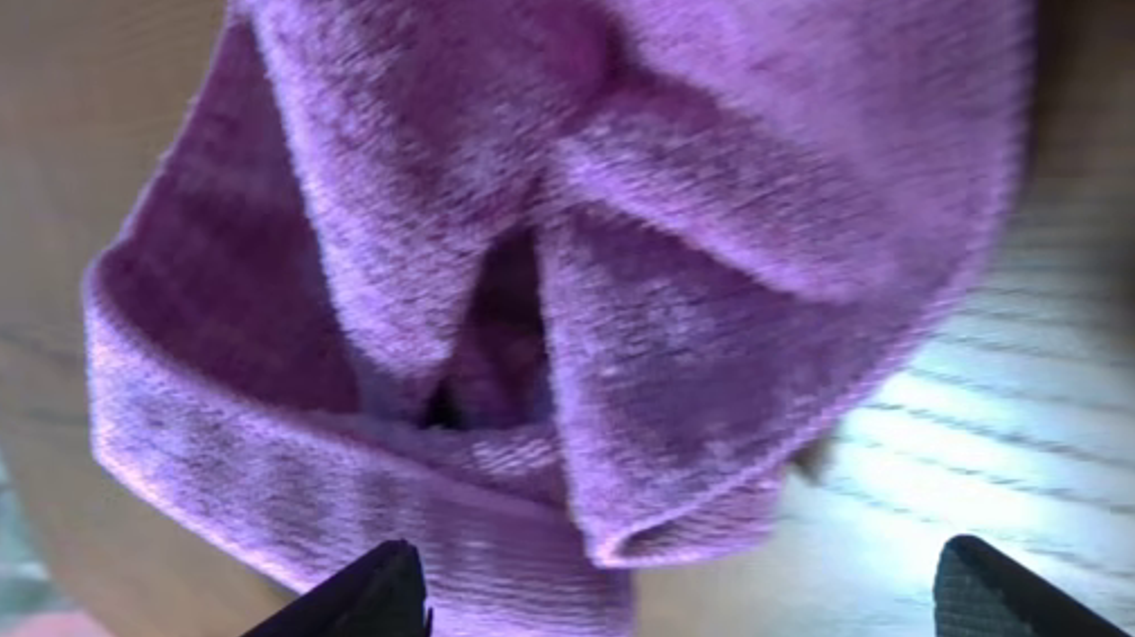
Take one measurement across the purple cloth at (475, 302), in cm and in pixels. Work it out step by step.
Actual size ≈ 15.6 cm
Edge pixels: (86, 302), (951, 302)
Size in the image = 951 - 86 = 865 px
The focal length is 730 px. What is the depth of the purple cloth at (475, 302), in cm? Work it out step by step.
Distance = focal length · actual size / size in the image = 730 · 15.6 / 865 = 13.2 cm
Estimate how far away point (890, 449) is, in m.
0.142
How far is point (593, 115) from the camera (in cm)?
13.3
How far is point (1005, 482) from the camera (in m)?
0.131
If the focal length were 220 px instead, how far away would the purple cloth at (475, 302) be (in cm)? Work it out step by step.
Distance = focal length · actual size / size in the image = 220 · 15.6 / 865 = 4.0 cm
